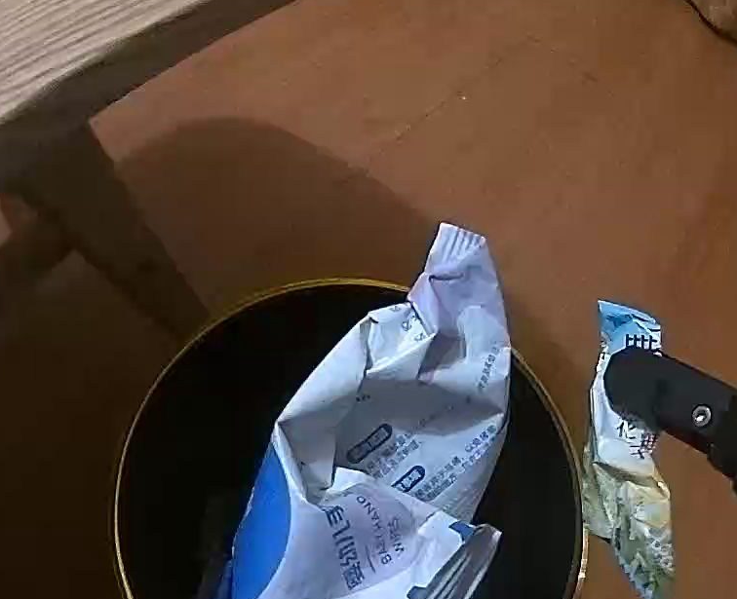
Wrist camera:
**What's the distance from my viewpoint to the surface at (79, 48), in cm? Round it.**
12 cm

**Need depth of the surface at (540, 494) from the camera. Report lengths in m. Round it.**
0.34 m

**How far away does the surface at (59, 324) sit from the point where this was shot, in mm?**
569 mm

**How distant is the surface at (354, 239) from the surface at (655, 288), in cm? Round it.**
42 cm

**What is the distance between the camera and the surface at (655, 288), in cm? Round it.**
76 cm

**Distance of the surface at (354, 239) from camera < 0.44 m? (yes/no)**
no

